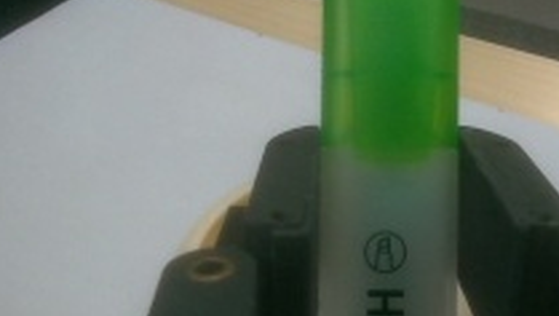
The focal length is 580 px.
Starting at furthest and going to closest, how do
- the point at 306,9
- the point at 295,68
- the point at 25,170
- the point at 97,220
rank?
the point at 306,9
the point at 295,68
the point at 25,170
the point at 97,220

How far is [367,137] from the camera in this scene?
81 mm

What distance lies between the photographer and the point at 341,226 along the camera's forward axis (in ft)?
0.272

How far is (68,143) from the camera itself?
0.397 meters

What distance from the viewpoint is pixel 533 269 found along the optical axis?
0.071m

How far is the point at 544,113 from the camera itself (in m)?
0.382

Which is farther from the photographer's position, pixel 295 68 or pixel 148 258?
pixel 295 68

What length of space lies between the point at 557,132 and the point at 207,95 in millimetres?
235

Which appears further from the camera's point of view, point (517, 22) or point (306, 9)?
point (517, 22)

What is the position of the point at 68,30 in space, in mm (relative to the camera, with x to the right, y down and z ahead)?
(-177, -108, 506)

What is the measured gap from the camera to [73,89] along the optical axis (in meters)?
0.441

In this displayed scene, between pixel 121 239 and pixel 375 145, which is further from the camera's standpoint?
pixel 121 239

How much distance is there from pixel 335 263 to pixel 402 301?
1.1 centimetres

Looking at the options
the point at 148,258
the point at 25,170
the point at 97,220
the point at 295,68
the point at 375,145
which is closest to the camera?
the point at 375,145

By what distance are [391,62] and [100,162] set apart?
32.5 cm

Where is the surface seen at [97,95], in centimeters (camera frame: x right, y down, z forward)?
(-13.0, -4.6, 43.3)

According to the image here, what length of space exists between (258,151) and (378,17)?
28.6cm

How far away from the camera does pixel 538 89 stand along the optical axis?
1.315 feet

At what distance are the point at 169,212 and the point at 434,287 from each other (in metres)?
0.270

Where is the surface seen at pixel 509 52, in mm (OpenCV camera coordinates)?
(182, -83, 440)

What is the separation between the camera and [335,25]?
8.5 cm

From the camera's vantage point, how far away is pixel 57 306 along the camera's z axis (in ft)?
1.000

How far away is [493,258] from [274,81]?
0.346m
